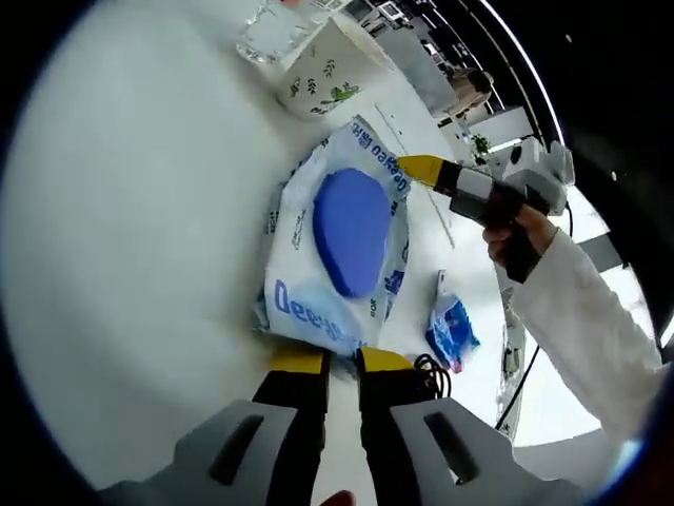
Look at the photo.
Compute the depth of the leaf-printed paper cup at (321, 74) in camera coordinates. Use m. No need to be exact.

about 0.12 m

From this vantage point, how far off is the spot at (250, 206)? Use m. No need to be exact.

about 0.11 m

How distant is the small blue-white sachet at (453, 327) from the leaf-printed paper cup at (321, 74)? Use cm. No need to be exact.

about 31 cm

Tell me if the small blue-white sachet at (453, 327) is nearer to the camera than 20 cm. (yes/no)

no

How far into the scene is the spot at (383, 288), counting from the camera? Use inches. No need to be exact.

about 7 in

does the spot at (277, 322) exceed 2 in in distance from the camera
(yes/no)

yes

